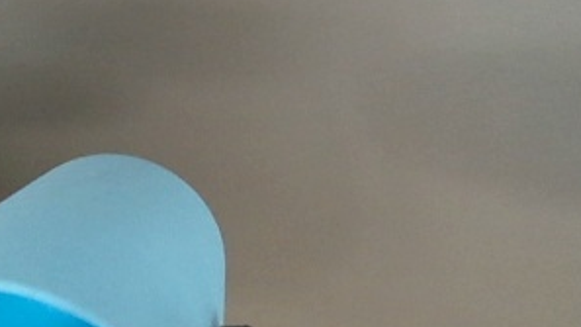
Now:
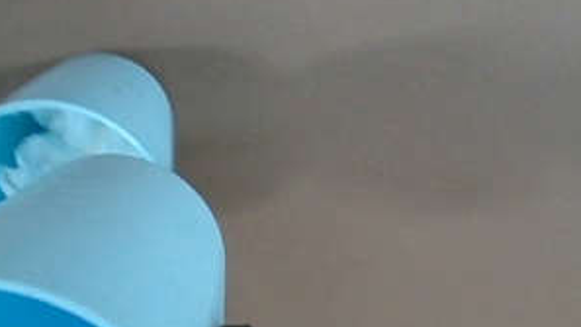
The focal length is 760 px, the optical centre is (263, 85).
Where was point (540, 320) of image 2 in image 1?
out of view
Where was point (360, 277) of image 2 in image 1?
out of view
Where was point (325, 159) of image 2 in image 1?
out of view
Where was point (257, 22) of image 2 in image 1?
out of view
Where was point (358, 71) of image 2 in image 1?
out of view
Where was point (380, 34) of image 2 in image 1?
out of view
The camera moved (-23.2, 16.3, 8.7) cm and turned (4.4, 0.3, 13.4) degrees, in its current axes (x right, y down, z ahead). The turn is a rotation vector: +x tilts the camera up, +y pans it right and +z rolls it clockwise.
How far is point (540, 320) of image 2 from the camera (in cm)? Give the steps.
Match in image 1: out of view, so can't triangulate
Depth by eye ≈ 35.2 cm
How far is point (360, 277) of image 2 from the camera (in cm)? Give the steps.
Match in image 1: out of view, so can't triangulate
Depth by eye ≈ 34.7 cm
